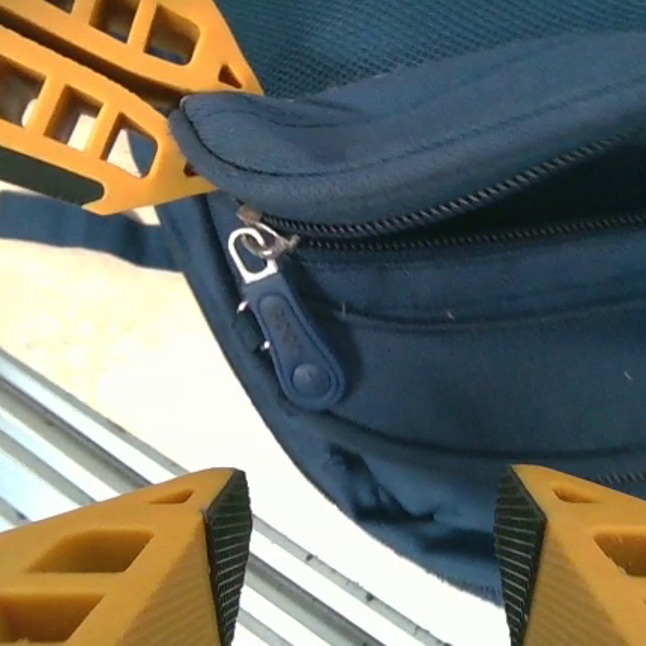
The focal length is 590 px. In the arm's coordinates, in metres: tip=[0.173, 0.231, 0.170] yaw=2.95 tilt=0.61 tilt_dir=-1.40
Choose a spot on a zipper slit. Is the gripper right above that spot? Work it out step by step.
Zipper slit: at (320, 236)
Spot straight below the gripper: (409, 457)
Gap right in the image ≈ -0.012 m
Gap up in the image ≈ 0.043 m
Image right, in the arm's axes = (cos(yaw), sin(yaw)) = (cos(2.95), sin(2.95)) = (-0.982, 0.190)
Image up, in the arm's axes = (-sin(yaw), cos(yaw)) = (-0.190, -0.982)
Move = gap right × image right + gap up × image up = -0.012 × (-0.982, 0.190) + 0.043 × (-0.190, -0.982) = (0.004, -0.045) m
Target = tip + move = (0.173, 0.231) + (0.004, -0.045) = (0.177, 0.186) m
Length of the move = √(0.004² + (-0.045)²) = 0.045 m
Lined up (within 0.02 m)? 0.045 ≥ 0.02, so no
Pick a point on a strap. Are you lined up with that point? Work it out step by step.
Strap: at (33, 218)
Spot straight below the gripper: (409, 457)
Gap right in the image ≈ -0.219 m
Gap up in the image ≈ 0.085 m
Image right, in the arm's axes = (cos(yaw), sin(yaw)) = (cos(2.95), sin(2.95)) = (-0.982, 0.190)
Image up, in the arm's axes = (-sin(yaw), cos(yaw)) = (-0.190, -0.982)
Move = gap right × image right + gap up × image up = -0.219 × (-0.982, 0.190) + 0.085 × (-0.190, -0.982) = (0.199, -0.125) m
Target = tip + move = (0.173, 0.231) + (0.199, -0.125) = (0.372, 0.106) m
Length of the move = √(0.199² + (-0.125)²) = 0.235 m
Lined up (within 0.02 m)? 0.235 ≥ 0.02, so no
